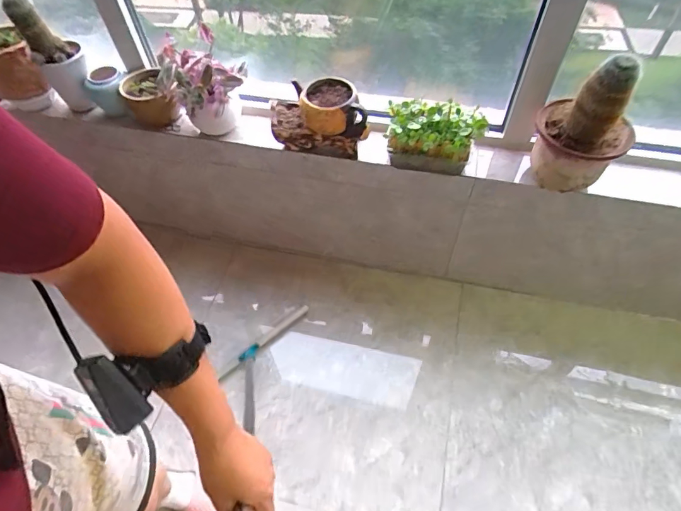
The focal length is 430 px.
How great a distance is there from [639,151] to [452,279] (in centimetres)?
63.0

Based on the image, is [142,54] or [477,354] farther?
[477,354]

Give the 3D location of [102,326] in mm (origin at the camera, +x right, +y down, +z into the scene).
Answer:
(-198, 59, 360)

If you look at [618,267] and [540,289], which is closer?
[618,267]

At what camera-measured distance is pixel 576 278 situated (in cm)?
131.7

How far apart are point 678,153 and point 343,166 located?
2.825ft

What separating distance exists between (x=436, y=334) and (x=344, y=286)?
33.5 cm

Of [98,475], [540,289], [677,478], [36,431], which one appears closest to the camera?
[36,431]

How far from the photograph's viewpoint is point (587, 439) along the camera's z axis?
1.166 metres

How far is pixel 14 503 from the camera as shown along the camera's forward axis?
0.969 ft

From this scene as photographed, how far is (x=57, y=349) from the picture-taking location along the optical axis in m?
0.722

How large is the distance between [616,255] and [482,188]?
1.481 feet

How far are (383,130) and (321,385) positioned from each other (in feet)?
2.451

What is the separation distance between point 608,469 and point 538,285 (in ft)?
1.734

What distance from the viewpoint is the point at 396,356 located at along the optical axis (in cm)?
133.8

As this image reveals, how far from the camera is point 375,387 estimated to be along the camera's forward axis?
1.263 m

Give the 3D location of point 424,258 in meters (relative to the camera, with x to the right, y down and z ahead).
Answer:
(0.278, 0.011, 1.430)

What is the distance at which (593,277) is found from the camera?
1296 mm

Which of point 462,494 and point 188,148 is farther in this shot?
point 188,148

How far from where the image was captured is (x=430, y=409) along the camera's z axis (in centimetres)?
128.7

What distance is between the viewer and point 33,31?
1.131 metres

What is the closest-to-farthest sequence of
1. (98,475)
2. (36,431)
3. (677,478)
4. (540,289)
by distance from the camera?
(36,431) < (98,475) < (677,478) < (540,289)

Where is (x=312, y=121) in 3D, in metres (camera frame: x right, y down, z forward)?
(-0.070, -0.335, 1.083)
